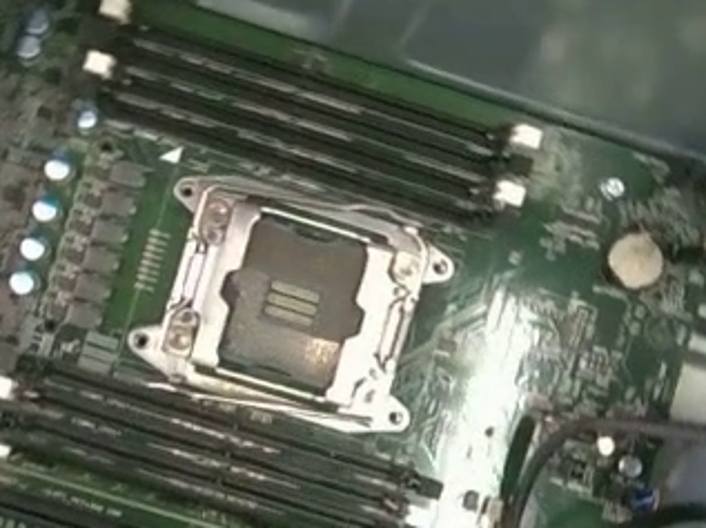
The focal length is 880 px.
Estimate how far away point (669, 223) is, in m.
0.32
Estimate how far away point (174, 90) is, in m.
0.31
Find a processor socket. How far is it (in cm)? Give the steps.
Pixel: (295, 295)
Opposite edges: (177, 276), (406, 333)
Size in pixels = sqrt((406 - 177)**2 + (333 - 276)**2) = 236 px
Actual size ~ 8.3 cm
Distance = focal length * actual size / size in pixels = 880 * 8.3 / 236 = 30.9 cm
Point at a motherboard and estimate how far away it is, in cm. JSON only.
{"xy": [206, 295], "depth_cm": 30.7}
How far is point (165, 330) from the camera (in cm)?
30.7
